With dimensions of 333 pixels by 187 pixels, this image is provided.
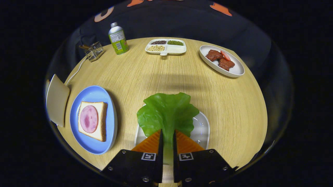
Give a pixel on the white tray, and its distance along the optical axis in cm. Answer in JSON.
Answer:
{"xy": [203, 127], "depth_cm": 15.3}

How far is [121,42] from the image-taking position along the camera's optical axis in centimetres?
23.6

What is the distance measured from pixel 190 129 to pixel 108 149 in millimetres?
172

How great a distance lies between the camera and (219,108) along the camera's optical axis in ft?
0.60

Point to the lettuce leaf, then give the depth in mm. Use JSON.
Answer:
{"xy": [166, 111], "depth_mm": 144}

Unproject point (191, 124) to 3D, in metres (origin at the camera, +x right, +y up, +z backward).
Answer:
(0.041, -0.058, -0.147)

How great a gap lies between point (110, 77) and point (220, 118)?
345 mm

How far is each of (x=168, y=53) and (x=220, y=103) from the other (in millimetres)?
251

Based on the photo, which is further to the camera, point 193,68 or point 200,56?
point 200,56

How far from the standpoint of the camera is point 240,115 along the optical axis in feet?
0.56

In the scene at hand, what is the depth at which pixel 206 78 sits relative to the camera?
8.76 inches

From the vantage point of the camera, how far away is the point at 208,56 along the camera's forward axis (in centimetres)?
24.4

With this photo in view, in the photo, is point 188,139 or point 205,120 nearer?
point 188,139

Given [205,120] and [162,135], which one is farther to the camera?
[205,120]

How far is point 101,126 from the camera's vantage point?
0.428ft

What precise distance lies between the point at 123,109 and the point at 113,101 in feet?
0.14

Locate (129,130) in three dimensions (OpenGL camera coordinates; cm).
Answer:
(-8.3, -8.1, -15.5)

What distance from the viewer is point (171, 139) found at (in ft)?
0.40

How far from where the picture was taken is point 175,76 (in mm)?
226
